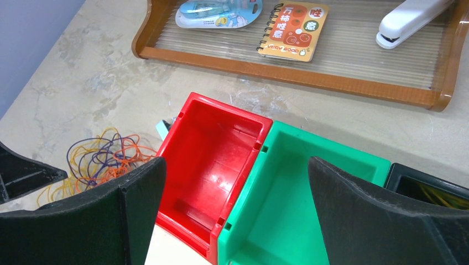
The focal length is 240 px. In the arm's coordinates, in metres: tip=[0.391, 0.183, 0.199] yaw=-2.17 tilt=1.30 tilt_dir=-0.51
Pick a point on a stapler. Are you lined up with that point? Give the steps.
Stapler: at (412, 17)
Spot straight below the gripper: (281, 199)
Error right in the image: about 0.178 m
Error up in the image: about 0.194 m
Image right, in the arm's axes = (cos(yaw), sin(yaw)) = (cos(-2.17), sin(-2.17)) = (-0.564, -0.826)
Image up, in the arm's axes = (-sin(yaw), cos(yaw)) = (0.826, -0.564)
Move = error right * image right + error up * image up = 0.178 * (-0.564, -0.826) + 0.194 * (0.826, -0.564) = (0.060, -0.256) m
Goal = tip + move = (0.391, 0.183) + (0.060, -0.256) = (0.451, -0.073) m
Distance to move = sqrt(0.060^2 + (-0.256)^2) = 0.263 m
Lined up (within 0.02 m)? 0.263 >= 0.02, so no
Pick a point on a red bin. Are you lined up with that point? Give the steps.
Red bin: at (191, 110)
Spot straight below the gripper: (281, 199)
Error right in the image: about -0.099 m
Error up in the image: about 0.107 m
Image right, in the arm's axes = (cos(yaw), sin(yaw)) = (cos(-2.17), sin(-2.17)) = (-0.564, -0.826)
Image up, in the arm's axes = (-sin(yaw), cos(yaw)) = (0.826, -0.564)
Move = error right * image right + error up * image up = -0.099 * (-0.564, -0.826) + 0.107 * (0.826, -0.564) = (0.144, 0.021) m
Goal = tip + move = (0.391, 0.183) + (0.144, 0.021) = (0.535, 0.204) m
Distance to move = sqrt(0.144^2 + 0.021^2) = 0.146 m
Lined up (within 0.02 m)? 0.146 >= 0.02, so no
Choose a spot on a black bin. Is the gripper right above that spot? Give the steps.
Black bin: at (426, 187)
Spot straight below the gripper: (281, 199)
Error right in the image: about 0.139 m
Error up in the image: about -0.005 m (measured in the arm's xy plane; from this camera angle, the point appears above the landing spot)
Image right, in the arm's axes = (cos(yaw), sin(yaw)) = (cos(-2.17), sin(-2.17)) = (-0.564, -0.826)
Image up, in the arm's axes = (-sin(yaw), cos(yaw)) = (0.826, -0.564)
Move = error right * image right + error up * image up = 0.139 * (-0.564, -0.826) + (-0.005) * (0.826, -0.564) = (-0.083, -0.112) m
Goal = tip + move = (0.391, 0.183) + (-0.083, -0.112) = (0.308, 0.071) m
Distance to move = sqrt((-0.083)^2 + (-0.112)^2) = 0.139 m
Lined up (within 0.02 m)? 0.139 >= 0.02, so no
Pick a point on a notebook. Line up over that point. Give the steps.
Notebook: at (293, 24)
Spot straight below the gripper: (281, 199)
Error right in the image: about 0.042 m
Error up in the image: about 0.253 m
Image right, in the arm's axes = (cos(yaw), sin(yaw)) = (cos(-2.17), sin(-2.17)) = (-0.564, -0.826)
Image up, in the arm's axes = (-sin(yaw), cos(yaw)) = (0.826, -0.564)
Move = error right * image right + error up * image up = 0.042 * (-0.564, -0.826) + 0.253 * (0.826, -0.564) = (0.185, -0.177) m
Goal = tip + move = (0.391, 0.183) + (0.185, -0.177) = (0.576, 0.006) m
Distance to move = sqrt(0.185^2 + (-0.177)^2) = 0.256 m
Lined up before moving (within 0.02 m)? 0.256 >= 0.02, so no
